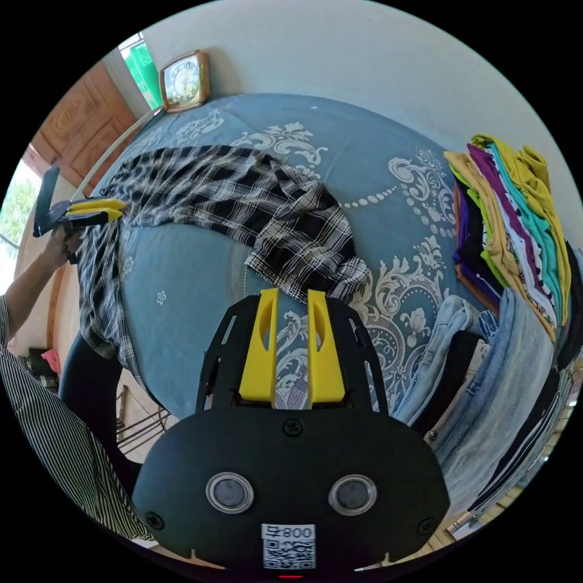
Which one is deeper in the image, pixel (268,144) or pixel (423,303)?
pixel (268,144)

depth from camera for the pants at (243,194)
24.8 centimeters

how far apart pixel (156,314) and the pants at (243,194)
24.0 centimeters

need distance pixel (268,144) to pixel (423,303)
41.3 centimeters

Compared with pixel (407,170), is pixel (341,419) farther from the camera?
no

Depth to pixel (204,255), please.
23.1 centimeters

